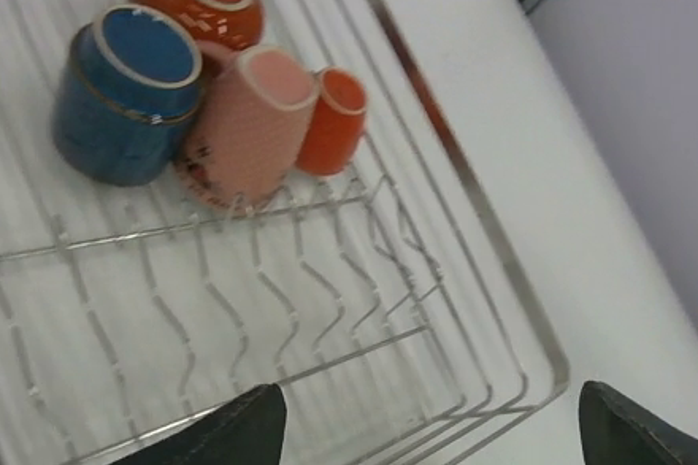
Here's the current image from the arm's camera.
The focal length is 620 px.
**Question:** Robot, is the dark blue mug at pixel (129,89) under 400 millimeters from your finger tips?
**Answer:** yep

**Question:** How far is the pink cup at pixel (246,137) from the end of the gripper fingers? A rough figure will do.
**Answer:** I'd put it at 25 centimeters.

